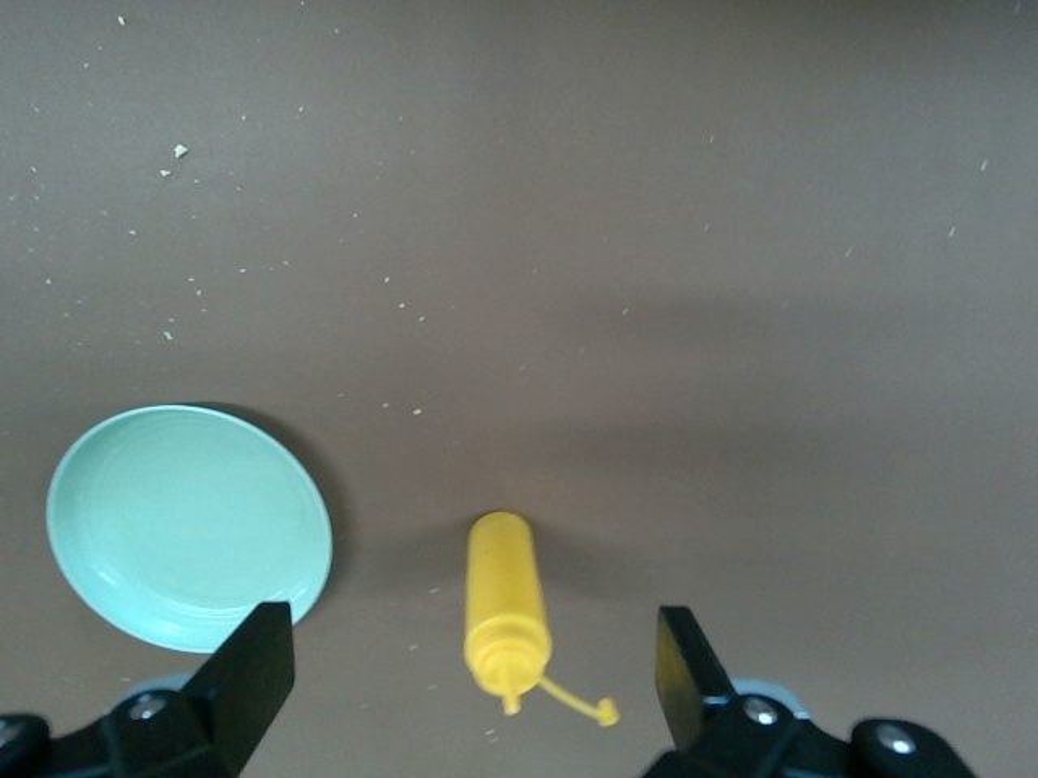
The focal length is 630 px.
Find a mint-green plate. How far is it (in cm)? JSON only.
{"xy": [185, 519], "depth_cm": 46.7}
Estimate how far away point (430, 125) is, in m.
0.401
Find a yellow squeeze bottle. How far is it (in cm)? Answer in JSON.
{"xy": [506, 623], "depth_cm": 35.2}
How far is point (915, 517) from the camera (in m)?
0.491
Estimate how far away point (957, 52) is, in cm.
40.1
